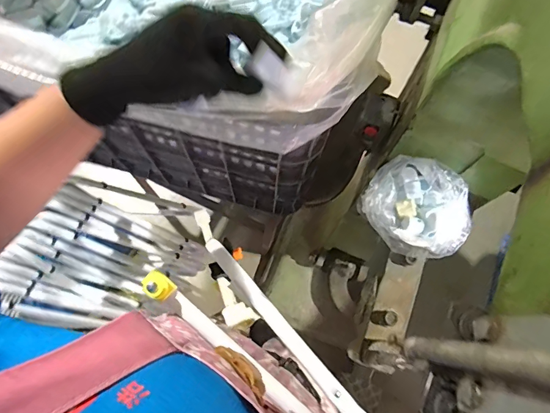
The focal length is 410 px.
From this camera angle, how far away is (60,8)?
65.6 centimetres

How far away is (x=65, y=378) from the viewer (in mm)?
194

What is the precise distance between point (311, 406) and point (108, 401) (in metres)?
0.25

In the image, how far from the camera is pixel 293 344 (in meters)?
0.40

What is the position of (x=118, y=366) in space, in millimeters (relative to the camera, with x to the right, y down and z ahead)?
(-81, 82, 211)

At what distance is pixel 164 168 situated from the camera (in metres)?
0.71

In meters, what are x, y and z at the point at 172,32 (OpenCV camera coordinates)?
(-0.071, -0.121, 0.284)

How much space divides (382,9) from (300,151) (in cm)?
17.8

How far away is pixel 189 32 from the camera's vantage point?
28.1 cm

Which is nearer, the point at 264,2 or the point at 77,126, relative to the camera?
the point at 77,126

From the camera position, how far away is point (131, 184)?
1.05 metres

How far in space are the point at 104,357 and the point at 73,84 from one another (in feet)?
0.64

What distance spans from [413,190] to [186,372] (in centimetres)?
40.3

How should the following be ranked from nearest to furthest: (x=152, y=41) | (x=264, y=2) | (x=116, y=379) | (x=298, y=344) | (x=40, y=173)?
(x=116, y=379)
(x=152, y=41)
(x=40, y=173)
(x=298, y=344)
(x=264, y=2)

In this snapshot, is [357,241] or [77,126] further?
[357,241]

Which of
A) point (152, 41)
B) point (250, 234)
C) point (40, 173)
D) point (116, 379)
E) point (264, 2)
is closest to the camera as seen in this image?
point (116, 379)

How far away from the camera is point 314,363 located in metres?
0.39

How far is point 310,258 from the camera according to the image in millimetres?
1276

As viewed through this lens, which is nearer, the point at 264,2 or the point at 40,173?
the point at 40,173

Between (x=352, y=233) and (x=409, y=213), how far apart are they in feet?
2.17

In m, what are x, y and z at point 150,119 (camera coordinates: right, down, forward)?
(-0.138, -0.097, 0.453)

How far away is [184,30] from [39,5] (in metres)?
0.54

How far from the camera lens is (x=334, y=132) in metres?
0.75
